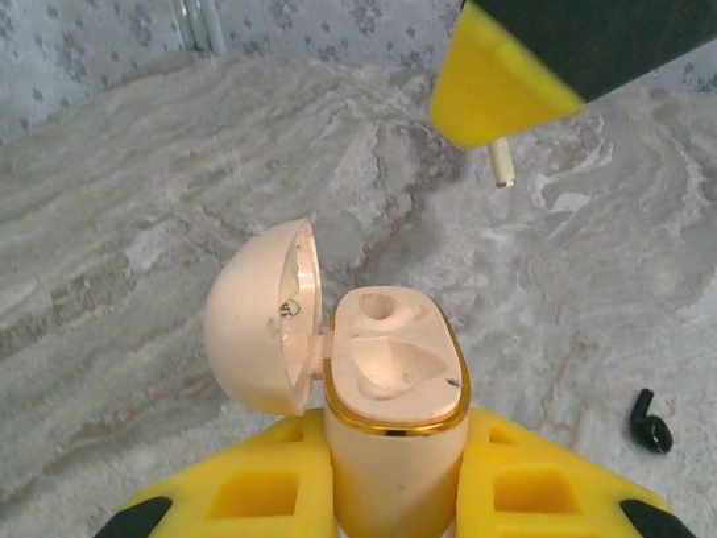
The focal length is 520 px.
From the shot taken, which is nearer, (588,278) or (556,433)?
(556,433)

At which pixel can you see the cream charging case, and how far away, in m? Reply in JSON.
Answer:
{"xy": [394, 397], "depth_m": 0.075}

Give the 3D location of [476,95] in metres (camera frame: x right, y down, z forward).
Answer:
(0.029, -0.042, 0.123)

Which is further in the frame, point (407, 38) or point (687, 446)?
point (407, 38)

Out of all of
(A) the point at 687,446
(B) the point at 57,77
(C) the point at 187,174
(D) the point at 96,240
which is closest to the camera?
(A) the point at 687,446

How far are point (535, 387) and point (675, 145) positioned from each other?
287 millimetres

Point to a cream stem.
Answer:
(500, 162)

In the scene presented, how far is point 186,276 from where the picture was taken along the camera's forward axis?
33.1cm

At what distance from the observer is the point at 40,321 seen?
311mm

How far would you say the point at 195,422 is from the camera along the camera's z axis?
251 millimetres

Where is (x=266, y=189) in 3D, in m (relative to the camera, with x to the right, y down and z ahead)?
(-0.070, -0.062, 0.402)

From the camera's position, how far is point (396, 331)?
89 millimetres

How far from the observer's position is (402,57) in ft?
2.146

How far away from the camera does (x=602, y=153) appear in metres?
0.408

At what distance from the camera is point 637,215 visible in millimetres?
345

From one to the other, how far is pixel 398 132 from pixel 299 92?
141 millimetres

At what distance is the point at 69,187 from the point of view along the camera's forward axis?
0.424 m

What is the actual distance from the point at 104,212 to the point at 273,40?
0.423 metres

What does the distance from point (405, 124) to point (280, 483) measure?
17.01 inches
